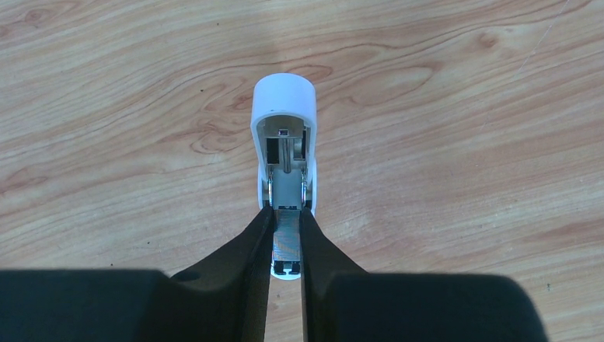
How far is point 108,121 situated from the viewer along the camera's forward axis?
0.172m

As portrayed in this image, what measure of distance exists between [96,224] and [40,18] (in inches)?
4.25

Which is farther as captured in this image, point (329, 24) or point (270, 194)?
point (329, 24)

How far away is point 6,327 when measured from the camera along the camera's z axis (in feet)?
0.099

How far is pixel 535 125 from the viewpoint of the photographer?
177 mm

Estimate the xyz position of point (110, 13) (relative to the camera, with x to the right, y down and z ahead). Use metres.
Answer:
(-0.095, -0.079, 0.165)

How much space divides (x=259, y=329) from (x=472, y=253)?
14.2cm

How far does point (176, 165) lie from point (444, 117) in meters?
0.143

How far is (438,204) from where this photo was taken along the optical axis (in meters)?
0.182

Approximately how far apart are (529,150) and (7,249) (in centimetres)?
28.9

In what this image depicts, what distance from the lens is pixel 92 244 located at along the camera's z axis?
0.595ft

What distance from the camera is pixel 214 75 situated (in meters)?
0.170

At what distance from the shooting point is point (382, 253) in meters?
0.185

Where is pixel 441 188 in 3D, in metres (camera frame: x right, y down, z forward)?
(0.075, 0.009, 0.180)

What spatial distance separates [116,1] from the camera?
16.4 cm

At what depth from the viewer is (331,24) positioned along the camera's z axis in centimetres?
16.7

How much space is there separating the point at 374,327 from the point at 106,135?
18.3cm

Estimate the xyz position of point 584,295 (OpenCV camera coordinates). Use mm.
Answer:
(162, 71, 191)

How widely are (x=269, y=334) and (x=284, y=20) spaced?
0.562 feet

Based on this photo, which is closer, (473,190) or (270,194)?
(270,194)
